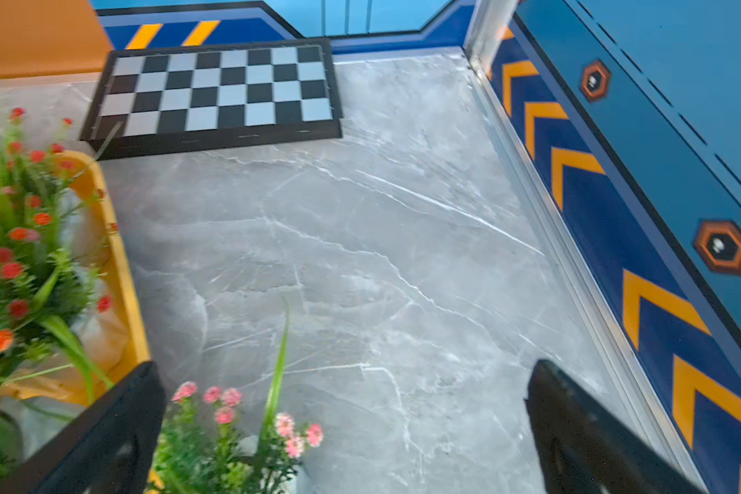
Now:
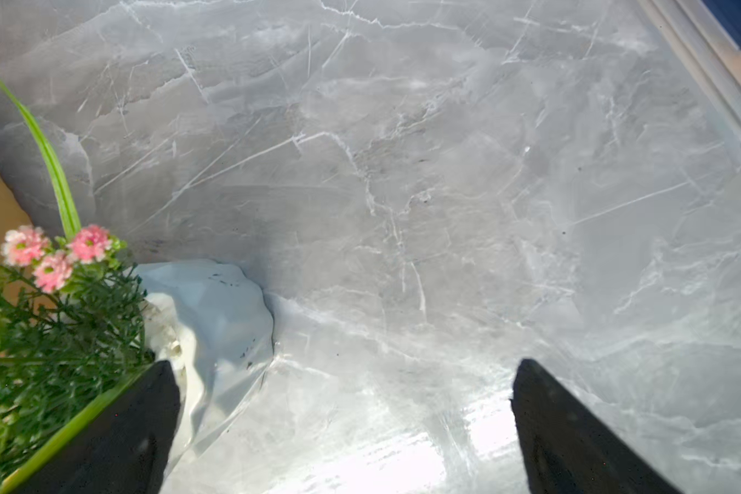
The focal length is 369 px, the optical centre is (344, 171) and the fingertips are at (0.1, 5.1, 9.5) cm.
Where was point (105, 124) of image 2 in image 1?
[227, 299]
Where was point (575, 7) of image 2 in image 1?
[558, 343]
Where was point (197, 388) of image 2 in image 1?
out of view
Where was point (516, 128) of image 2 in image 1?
[514, 417]
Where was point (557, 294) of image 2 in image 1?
out of view
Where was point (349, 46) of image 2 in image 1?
[411, 311]
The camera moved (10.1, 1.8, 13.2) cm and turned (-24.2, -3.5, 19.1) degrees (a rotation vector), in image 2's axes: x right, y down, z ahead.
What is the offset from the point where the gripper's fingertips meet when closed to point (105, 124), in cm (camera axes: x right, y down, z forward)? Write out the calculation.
Same point in image 1: (227, 299)
Lens distortion: small
Without the rotation = (227, 299) rotated by (24.2, 3.5, -19.1) degrees = (278, 165)
Shift in x = 278 − 105 = 173 px
Pixels from centre = 278 − 344 = -66 px
Depth = (focal length × move right − pixels from centre × move ahead) / shift = (369 × 10.1 − (-66) × 13.2) / 173 = (3726.9 − (-871.2)) / 173 = 4598.1 / 173 = 26.6 cm
Right of the camera ≈ -17.2 cm
Down from the camera ≈ -3.1 cm
Offset = (right, down, depth) − fingertips = (-17.2, -3.1, 26.6) − (0.1, 5.1, 9.5) = (-17.3, -8.2, 17.1) cm
Between the fingers? no
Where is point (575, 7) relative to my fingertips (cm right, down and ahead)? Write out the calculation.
Same point in image 1: (558, 343)
Lens distortion: small, but non-square pixels can throw off triangulation
Depth ≈ 23.4 cm
Right of the camera ≈ 14.7 cm
Down from the camera ≈ -9.6 cm
Offset = (right, down, depth) − fingertips = (14.7, -9.6, 23.4) − (0.1, 5.1, 9.5) = (14.6, -14.7, 13.9) cm
Between the fingers? no
